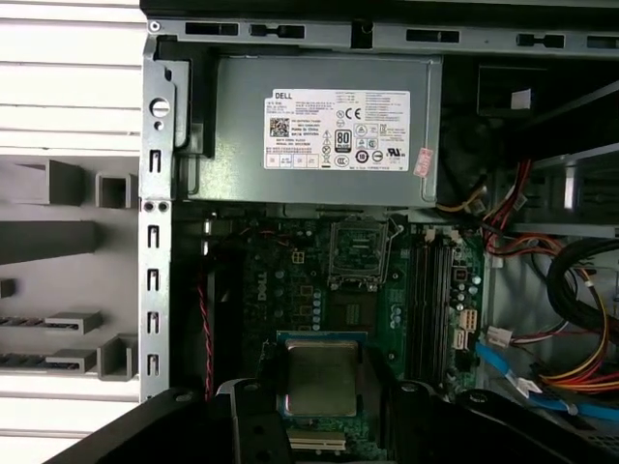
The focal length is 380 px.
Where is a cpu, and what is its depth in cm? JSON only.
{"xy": [321, 372], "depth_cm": 16.0}
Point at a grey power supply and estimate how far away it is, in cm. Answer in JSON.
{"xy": [325, 126], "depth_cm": 20.5}
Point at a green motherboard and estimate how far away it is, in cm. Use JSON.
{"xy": [290, 289], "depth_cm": 35.1}
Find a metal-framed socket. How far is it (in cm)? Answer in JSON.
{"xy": [360, 252], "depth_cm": 34.9}
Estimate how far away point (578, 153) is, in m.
0.255
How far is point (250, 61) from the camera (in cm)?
20.2
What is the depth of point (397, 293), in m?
0.352
